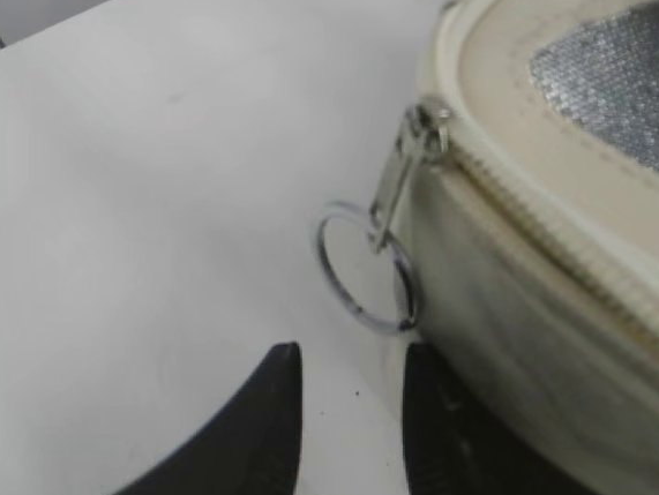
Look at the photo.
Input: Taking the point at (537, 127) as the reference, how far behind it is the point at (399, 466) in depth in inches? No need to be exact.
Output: 4 in
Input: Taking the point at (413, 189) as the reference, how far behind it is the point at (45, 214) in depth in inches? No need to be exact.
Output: 6 in
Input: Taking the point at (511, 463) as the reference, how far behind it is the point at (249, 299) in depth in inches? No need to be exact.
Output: 6 in
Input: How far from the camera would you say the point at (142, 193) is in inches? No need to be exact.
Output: 10 in
